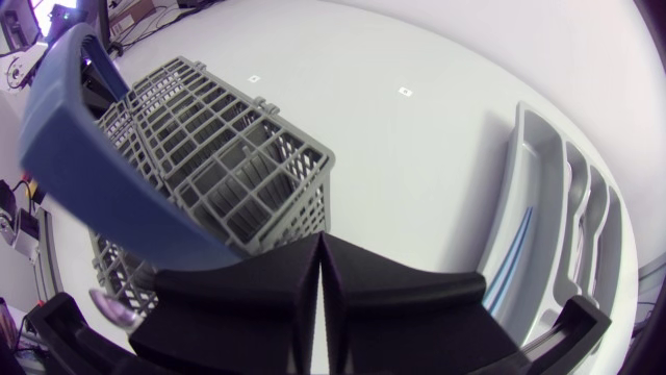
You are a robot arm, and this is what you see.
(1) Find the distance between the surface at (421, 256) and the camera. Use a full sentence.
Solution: The surface at (421, 256) lies at roughly 19.9 cm from the camera.
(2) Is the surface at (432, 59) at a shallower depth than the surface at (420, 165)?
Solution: no
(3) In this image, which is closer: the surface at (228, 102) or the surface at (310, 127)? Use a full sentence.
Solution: The nearer to the camera, of the surface at (228, 102) and the surface at (310, 127), is the surface at (228, 102).
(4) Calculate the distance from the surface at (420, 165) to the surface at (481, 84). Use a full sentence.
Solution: The Euclidean distance from the surface at (420, 165) to the surface at (481, 84) measures 23.6 cm.
